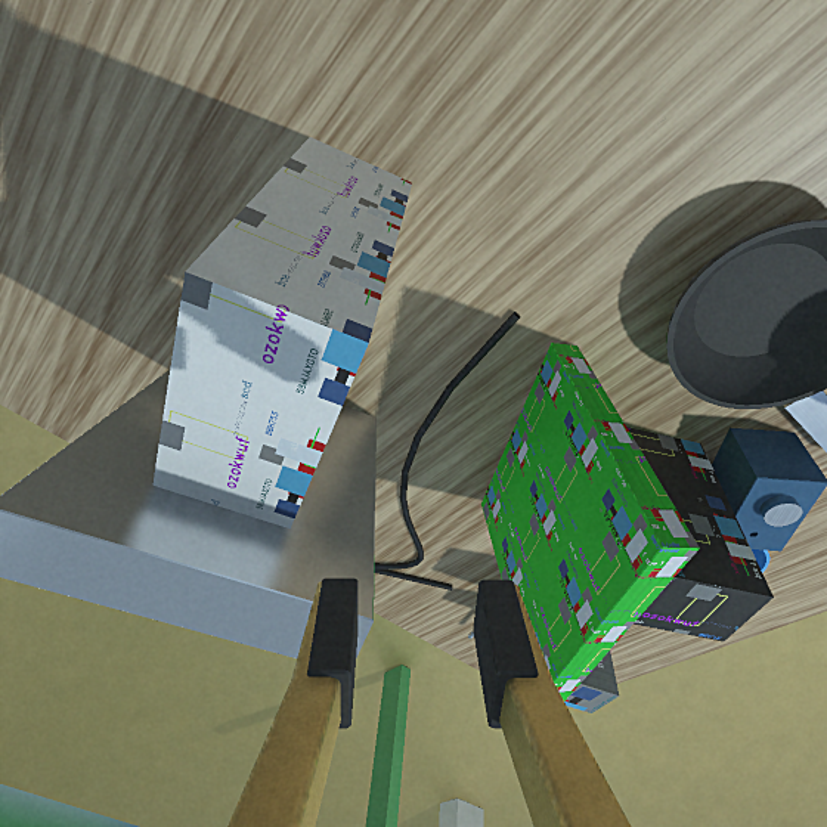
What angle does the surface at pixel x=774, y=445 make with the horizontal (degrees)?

90°

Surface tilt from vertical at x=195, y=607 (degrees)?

69°

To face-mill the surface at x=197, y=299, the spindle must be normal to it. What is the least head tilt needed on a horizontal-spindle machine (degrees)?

90°

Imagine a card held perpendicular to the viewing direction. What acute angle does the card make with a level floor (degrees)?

39°

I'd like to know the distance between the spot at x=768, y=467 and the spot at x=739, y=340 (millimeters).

85 mm

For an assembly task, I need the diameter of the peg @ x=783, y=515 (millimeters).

22 mm

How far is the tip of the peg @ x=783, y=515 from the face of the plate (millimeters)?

7 mm

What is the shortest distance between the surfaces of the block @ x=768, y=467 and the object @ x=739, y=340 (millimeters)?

41 mm

